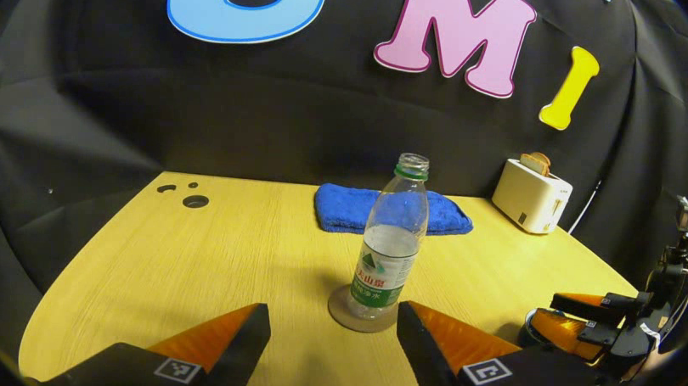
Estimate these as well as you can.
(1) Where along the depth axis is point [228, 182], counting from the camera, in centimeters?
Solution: Approximately 57.2 cm.
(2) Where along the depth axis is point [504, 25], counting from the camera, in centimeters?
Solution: Approximately 40.1 cm.
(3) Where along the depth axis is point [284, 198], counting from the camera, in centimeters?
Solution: Approximately 56.2 cm.
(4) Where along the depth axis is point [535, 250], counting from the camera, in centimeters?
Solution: Approximately 52.0 cm.
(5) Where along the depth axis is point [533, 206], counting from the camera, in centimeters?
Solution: Approximately 58.2 cm.
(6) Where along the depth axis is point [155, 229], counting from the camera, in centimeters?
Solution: Approximately 37.3 cm.
